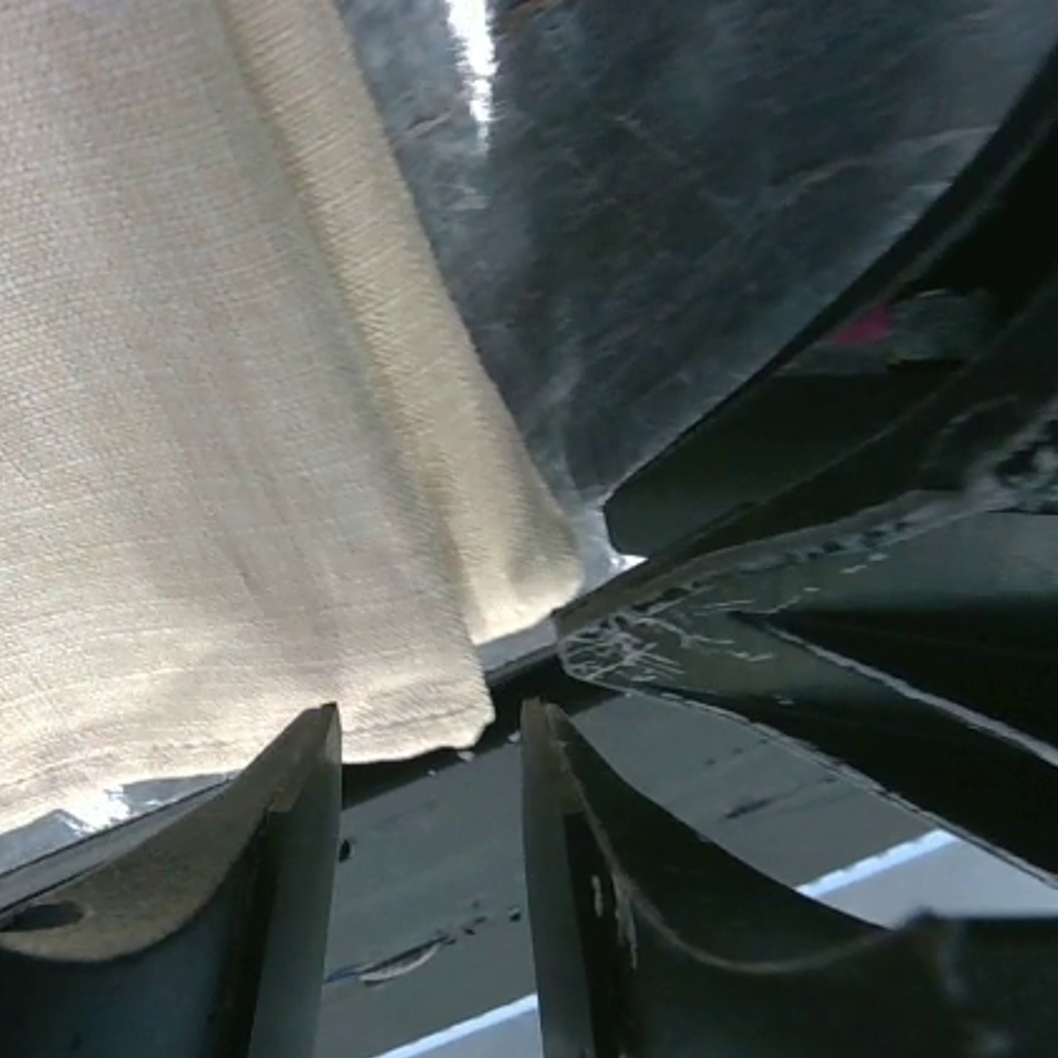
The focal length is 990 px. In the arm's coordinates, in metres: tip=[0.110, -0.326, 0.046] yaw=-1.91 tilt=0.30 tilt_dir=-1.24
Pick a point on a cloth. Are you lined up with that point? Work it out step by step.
Cloth: at (69, 441)
Going straight down, the gripper lands at: (387, 603)
Offset right in the picture ≈ -0.045 m
Offset up in the picture ≈ 0.037 m
Picture right, in the arm's axes = (cos(yaw), sin(yaw)) = (cos(-1.91), sin(-1.91)) = (-0.333, -0.943)
Picture up, in the arm's axes = (-sin(yaw), cos(yaw)) = (0.943, -0.333)
Move = offset right * picture right + offset up * picture up = -0.045 * (-0.333, -0.943) + 0.037 * (0.943, -0.333) = (0.050, 0.030) m
New position = tip + move = (0.110, -0.326) + (0.050, 0.030) = (0.160, -0.296) m
Length of the move = sqrt(0.050^2 + 0.030^2) = 0.058 m
Lined up (within 0.02 m)? 0.058 >= 0.02, so no
